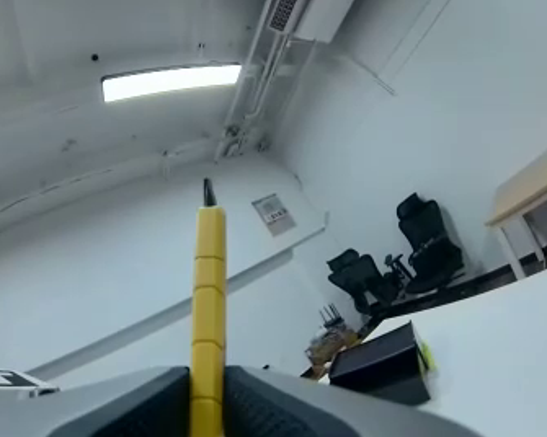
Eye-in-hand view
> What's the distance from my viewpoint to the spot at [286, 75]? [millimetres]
2769
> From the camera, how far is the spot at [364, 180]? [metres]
2.763
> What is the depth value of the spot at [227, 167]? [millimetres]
3157
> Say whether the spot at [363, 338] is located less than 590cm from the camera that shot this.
yes
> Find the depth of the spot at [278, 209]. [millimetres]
3140
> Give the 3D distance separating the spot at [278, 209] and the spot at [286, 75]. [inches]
63.4
